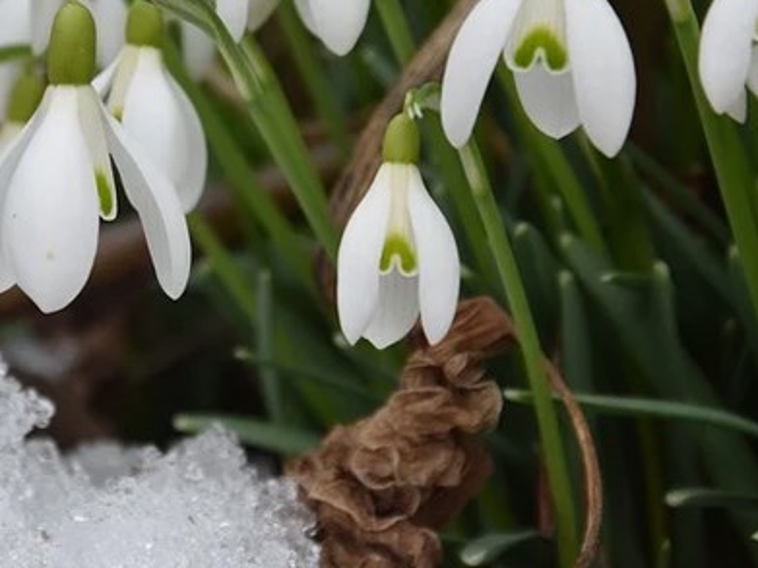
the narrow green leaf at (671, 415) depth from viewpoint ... 31 centimeters.
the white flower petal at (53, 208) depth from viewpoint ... 28 centimeters.
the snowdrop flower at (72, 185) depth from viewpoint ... 28 centimeters.
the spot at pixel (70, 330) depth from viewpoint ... 41 centimeters.
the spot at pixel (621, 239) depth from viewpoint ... 33 centimeters.
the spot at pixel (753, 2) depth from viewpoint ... 27 centimeters.
